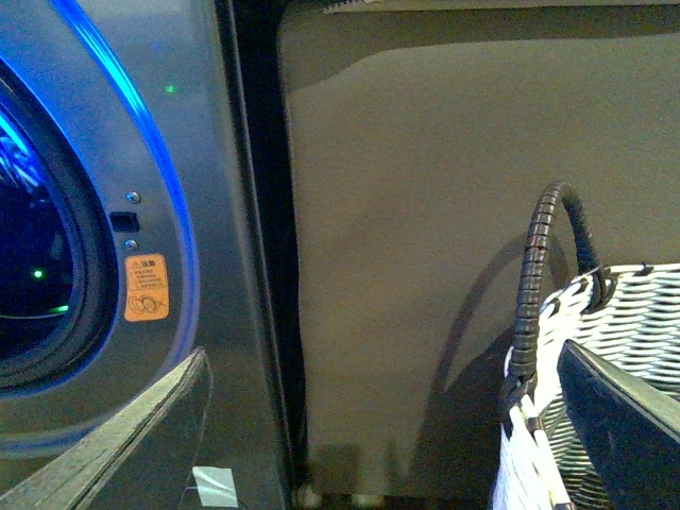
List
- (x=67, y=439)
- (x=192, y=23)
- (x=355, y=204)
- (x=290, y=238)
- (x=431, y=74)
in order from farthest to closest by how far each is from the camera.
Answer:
(x=67, y=439) > (x=290, y=238) > (x=355, y=204) > (x=431, y=74) > (x=192, y=23)

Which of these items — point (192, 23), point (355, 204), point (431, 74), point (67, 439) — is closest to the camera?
point (192, 23)

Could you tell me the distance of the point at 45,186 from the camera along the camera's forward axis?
306 mm

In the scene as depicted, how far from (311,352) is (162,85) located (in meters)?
0.254

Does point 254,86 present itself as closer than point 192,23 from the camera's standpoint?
No

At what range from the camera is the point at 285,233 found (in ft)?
1.137

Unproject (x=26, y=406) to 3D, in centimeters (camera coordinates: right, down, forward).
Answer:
(-30.8, 14.3, 41.0)

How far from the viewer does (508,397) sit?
20.9 cm

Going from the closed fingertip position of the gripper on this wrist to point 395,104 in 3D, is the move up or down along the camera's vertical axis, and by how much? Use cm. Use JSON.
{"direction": "up", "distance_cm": 12.4}

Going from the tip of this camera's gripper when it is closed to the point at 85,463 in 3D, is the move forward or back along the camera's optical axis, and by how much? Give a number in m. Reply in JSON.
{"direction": "back", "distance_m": 0.034}

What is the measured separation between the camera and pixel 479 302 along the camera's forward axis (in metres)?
0.350

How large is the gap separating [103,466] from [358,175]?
0.258 metres

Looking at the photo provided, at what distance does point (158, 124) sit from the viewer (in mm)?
266

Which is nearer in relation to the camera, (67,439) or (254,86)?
(254,86)

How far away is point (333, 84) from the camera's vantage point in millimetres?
271

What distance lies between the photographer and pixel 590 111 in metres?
0.272

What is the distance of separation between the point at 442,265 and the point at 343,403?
7.04 inches

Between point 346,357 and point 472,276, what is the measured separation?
5.37 inches

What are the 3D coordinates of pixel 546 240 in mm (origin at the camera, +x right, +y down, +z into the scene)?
(101, -10, 206)

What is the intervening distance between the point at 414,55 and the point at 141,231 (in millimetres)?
225

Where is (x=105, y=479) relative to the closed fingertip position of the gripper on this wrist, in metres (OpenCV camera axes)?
(-0.044, 0.012, -0.035)

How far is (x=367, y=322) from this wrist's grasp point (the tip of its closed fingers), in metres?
0.271

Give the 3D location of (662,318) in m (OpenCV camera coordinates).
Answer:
(0.270, 0.049, 0.351)

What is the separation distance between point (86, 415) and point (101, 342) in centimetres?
9.7

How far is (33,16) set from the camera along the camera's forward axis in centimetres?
23.8

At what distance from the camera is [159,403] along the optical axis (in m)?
0.080

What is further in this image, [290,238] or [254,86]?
[290,238]
